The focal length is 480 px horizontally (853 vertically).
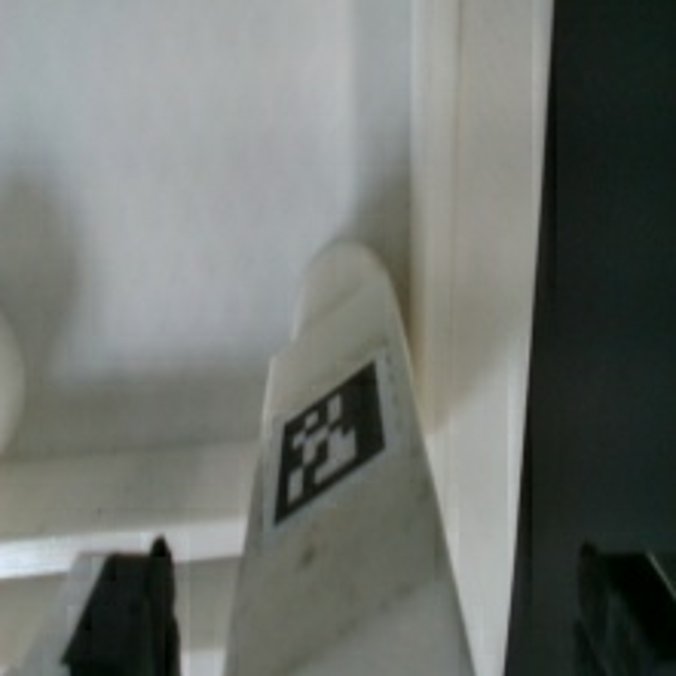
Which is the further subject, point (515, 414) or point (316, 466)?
point (515, 414)

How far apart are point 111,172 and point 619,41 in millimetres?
148

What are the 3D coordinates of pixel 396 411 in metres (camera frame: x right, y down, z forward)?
(0.010, 0.007, 0.087)

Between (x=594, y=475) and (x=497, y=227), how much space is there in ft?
0.273

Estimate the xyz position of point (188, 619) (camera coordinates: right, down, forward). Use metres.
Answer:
(-0.048, 0.050, 0.155)

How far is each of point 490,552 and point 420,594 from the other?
8.7 cm

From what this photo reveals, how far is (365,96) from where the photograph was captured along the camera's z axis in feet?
0.452

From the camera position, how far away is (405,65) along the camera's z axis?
136mm

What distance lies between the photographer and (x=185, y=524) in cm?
14.1

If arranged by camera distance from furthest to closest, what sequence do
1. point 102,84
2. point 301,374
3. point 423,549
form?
point 102,84
point 301,374
point 423,549

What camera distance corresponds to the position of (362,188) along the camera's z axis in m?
0.143

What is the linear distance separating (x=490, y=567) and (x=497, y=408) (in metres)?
0.029

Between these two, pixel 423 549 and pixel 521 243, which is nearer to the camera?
pixel 423 549

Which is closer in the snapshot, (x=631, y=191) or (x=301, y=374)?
(x=301, y=374)

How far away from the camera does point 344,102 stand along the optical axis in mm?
138

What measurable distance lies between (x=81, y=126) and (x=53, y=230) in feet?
0.066

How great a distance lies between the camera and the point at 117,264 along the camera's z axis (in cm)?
14.6

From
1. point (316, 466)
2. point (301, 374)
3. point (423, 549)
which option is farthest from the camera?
point (301, 374)

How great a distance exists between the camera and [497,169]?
11.6cm

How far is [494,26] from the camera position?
10.9cm

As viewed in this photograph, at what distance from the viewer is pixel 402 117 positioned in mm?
139

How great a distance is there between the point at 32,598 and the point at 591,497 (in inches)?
7.60

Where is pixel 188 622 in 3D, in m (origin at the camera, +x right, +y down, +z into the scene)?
(-0.047, 0.051, 0.154)
